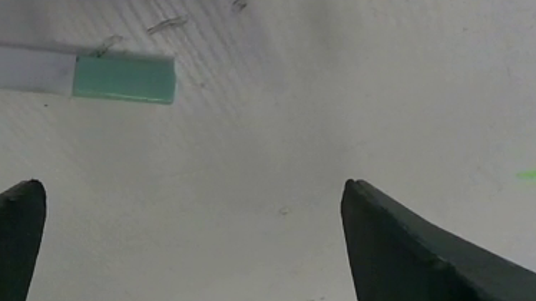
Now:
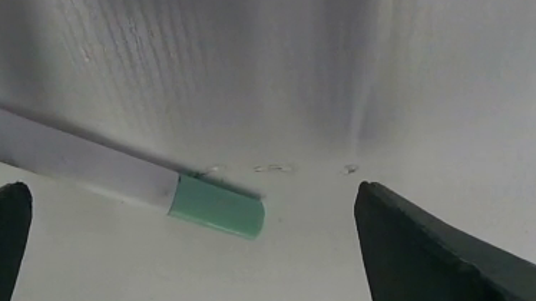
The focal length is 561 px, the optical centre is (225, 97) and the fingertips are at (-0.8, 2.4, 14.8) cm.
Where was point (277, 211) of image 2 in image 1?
[185, 69]
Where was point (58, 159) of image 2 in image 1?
out of view
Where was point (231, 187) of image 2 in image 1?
[137, 57]
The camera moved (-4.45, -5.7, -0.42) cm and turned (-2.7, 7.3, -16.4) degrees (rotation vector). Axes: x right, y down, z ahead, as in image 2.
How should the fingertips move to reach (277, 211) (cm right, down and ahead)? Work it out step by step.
Same point in image 1: (185, 69)
Lens distortion: small
Without the rotation = (185, 69) rotated by (2.7, -7.3, 16.4) degrees = (126, 21)
Parallax in y = 21 − 211 = -190 px
Pixels from centre = 21 − 97 = -76 px
Depth = (focal length × move down − pixels from centre × move ahead) ÷ parallax = (561 × (-5.7) − (-76) × (-0.42)) ÷ (-190) = (-3197.7 − 31.92) ÷ (-190) = -3229.62 ÷ (-190) = 17.0 cm
Right of the camera = (x − centre x) × depth ÷ focal length = (277 − 225) × 17.0 ÷ 561 = 1.6 cm
Down from the camera = (y − centre y) × depth ÷ focal length = (211 − 97) × 17.0 ÷ 561 = 3.5 cm
Offset = (right, down, depth) − fingertips = (1.6, 3.5, 17.0) − (-0.8, 2.4, 14.8) = (2.4, 1.1, 2.2) cm
Would the fingertips close on that exact spot? no
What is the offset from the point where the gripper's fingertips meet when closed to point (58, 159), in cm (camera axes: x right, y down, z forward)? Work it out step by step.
Same point in image 1: out of view, so can't triangulate
Depth ≈ 15.2 cm
Right of the camera = (x − centre x) × depth ÷ focal length = (58 − 225) × 15.2 ÷ 561 = -4.5 cm
Down from the camera = (y − centre y) × depth ÷ focal length = (159 − 97) × 15.2 ÷ 561 = 1.7 cm
Offset = (right, down, depth) − fingertips = (-4.5, 1.7, 15.2) − (-0.8, 2.4, 14.8) = (-3.7, -0.7, 0.4) cm
Would the fingertips close on that exact spot? maybe
